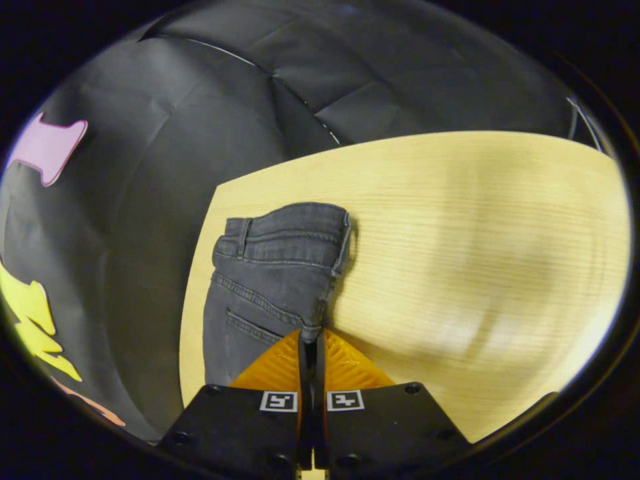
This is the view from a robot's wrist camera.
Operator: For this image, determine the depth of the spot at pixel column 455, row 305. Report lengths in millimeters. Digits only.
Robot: 96
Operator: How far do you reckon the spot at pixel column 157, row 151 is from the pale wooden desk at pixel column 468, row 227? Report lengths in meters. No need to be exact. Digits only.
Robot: 0.54
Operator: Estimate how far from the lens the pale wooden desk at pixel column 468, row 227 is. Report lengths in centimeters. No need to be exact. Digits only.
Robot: 10
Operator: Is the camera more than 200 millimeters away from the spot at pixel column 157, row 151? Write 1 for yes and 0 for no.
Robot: 1
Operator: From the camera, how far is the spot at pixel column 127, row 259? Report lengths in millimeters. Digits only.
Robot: 310
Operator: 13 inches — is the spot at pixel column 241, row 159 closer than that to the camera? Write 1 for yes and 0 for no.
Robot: 0
